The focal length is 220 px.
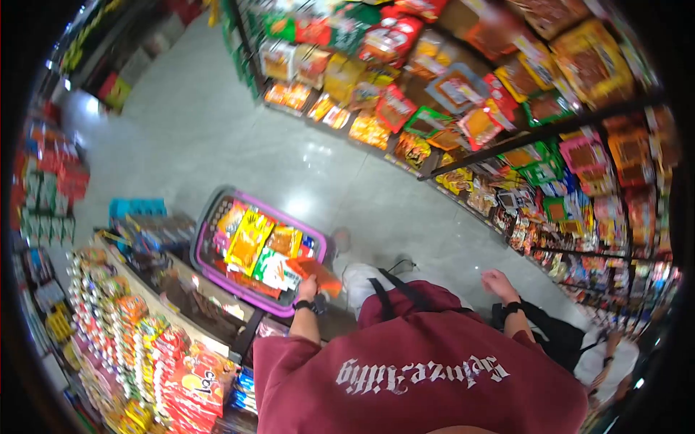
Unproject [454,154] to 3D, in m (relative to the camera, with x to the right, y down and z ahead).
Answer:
(0.665, -0.382, 1.231)

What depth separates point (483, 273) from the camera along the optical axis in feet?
1.973

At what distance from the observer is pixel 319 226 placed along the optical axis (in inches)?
53.34

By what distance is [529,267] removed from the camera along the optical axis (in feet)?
4.721

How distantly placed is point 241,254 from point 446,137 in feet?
4.055

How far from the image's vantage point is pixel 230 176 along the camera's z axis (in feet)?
4.143

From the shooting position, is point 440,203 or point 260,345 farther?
point 440,203

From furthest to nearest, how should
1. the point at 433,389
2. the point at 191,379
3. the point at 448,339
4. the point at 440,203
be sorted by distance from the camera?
the point at 440,203, the point at 191,379, the point at 448,339, the point at 433,389

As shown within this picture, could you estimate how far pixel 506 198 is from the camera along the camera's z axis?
1.148m

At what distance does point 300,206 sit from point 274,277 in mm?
505

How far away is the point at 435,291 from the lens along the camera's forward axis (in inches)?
21.59

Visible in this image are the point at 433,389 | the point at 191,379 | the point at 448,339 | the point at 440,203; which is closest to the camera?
the point at 433,389

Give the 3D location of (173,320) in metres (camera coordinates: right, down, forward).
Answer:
(-0.530, 0.317, 0.463)

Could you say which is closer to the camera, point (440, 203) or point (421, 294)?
point (421, 294)

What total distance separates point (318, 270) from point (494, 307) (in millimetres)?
628

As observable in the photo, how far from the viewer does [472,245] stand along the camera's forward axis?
1.440m

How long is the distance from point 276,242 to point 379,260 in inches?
25.83

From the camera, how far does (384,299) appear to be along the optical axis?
1.747ft

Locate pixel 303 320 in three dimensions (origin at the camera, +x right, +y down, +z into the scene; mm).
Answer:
(-110, 260, 507)

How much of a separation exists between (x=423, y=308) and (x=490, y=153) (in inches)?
29.29

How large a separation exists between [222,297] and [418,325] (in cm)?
81.0

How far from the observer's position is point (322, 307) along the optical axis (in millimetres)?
583
